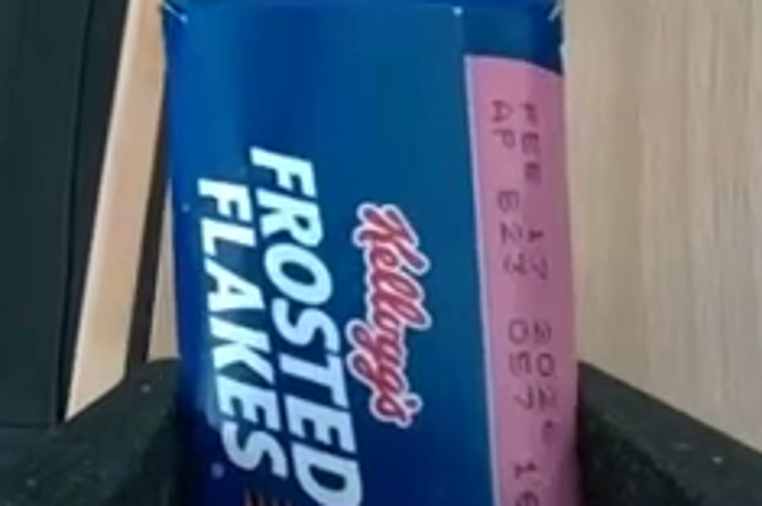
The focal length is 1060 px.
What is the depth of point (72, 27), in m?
0.713
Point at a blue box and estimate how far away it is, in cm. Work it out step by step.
Location: (364, 407)
Opposite edges: (183, 376), (569, 376)
Span in the image = 569 - 183 = 386 px
Actual span ≈ 3.3 cm
Depth = focal length · actual span / span in the image = 1060 · 3.3 / 386 = 9.1 cm
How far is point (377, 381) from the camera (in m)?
0.089
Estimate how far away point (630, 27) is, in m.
0.226
